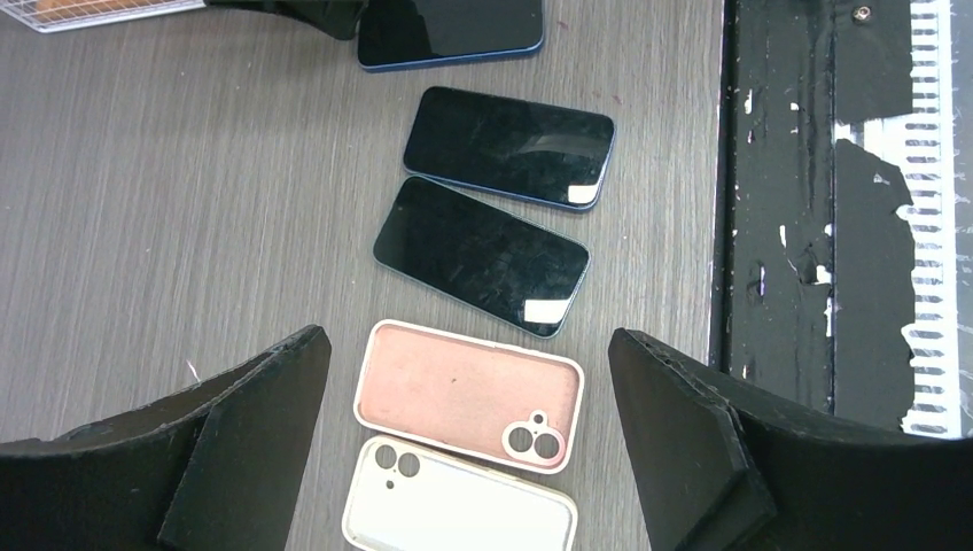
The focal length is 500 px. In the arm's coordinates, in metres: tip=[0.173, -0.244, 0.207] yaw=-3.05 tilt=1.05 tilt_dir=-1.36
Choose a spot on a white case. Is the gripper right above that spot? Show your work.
White case: pixel (460, 505)
Going straight down, the gripper lands at: (537, 351)
Error right in the picture ≈ -0.054 m
Error up in the picture ≈ -0.103 m
Picture right, in the arm's axes = (cos(yaw), sin(yaw)) = (cos(-3.05), sin(-3.05)) = (-0.996, -0.091)
Picture up, in the arm's axes = (-sin(yaw), cos(yaw)) = (0.091, -0.996)
Move = error right × picture right + error up × picture up = -0.054 × (-0.996, -0.091) + (-0.103) × (0.091, -0.996) = (0.044, 0.108) m
New position = tip + move = (0.173, -0.244) + (0.044, 0.108) = (0.217, -0.136) m
Length of the move = √(0.044² + 0.108²) = 0.117 m
Lined up (within 0.02 m)? 0.117 ≥ 0.02, so no
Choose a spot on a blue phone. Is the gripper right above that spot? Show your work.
Blue phone: pixel (417, 33)
Going straight down, the gripper lands at: (537, 351)
Error right in the picture ≈ -0.089 m
Error up in the picture ≈ 0.244 m
Picture right, in the arm's axes = (cos(yaw), sin(yaw)) = (cos(-3.05), sin(-3.05)) = (-0.996, -0.091)
Picture up, in the arm's axes = (-sin(yaw), cos(yaw)) = (0.091, -0.996)
Move = error right × picture right + error up × picture up = -0.089 × (-0.996, -0.091) + 0.244 × (0.091, -0.996) = (0.111, -0.235) m
New position = tip + move = (0.173, -0.244) + (0.111, -0.235) = (0.284, -0.479) m
Length of the move = √(0.111² + (-0.235)²) = 0.260 m
Lined up (within 0.02 m)? 0.260 ≥ 0.02, so no
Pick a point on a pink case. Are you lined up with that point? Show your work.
Pink case: pixel (467, 395)
Going straight down, the gripper lands at: (537, 351)
Error right in the picture ≈ -0.049 m
Error up in the picture ≈ -0.030 m
Picture right, in the arm's axes = (cos(yaw), sin(yaw)) = (cos(-3.05), sin(-3.05)) = (-0.996, -0.091)
Picture up, in the arm's axes = (-sin(yaw), cos(yaw)) = (0.091, -0.996)
Move = error right × picture right + error up × picture up = -0.049 × (-0.996, -0.091) + (-0.030) × (0.091, -0.996) = (0.046, 0.034) m
New position = tip + move = (0.173, -0.244) + (0.046, 0.034) = (0.219, -0.210) m
Length of the move = √(0.046² + 0.034²) = 0.057 m
Lined up (within 0.02 m)? 0.057 ≥ 0.02, so no
